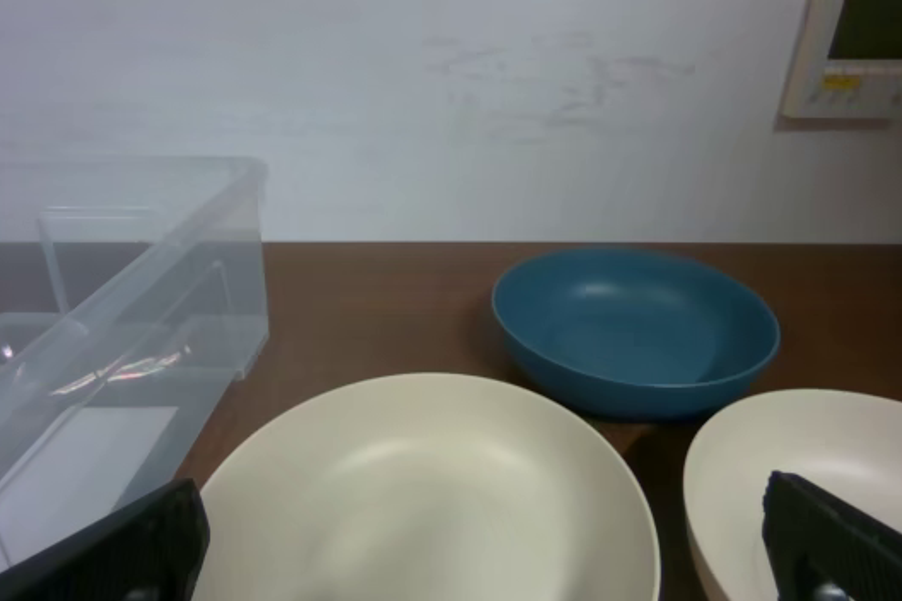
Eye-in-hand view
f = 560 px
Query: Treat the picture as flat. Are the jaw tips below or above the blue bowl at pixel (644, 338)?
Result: Below
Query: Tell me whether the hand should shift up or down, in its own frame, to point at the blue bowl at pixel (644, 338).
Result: Down
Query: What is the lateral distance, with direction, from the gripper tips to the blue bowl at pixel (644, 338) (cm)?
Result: Right: 13.9 centimetres
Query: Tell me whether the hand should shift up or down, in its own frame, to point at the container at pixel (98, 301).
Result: Down
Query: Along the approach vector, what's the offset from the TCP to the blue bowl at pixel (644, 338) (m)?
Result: 0.330 metres
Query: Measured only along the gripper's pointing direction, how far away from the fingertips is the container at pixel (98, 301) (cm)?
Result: 14.7 centimetres
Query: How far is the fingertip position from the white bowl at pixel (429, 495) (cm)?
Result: 23.0 centimetres
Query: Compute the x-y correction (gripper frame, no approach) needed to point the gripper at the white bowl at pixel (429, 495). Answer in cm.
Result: Left: 2.5 centimetres and down: 15.6 centimetres
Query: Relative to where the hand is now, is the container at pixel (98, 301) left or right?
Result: Left
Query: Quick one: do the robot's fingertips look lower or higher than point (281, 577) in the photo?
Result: Higher
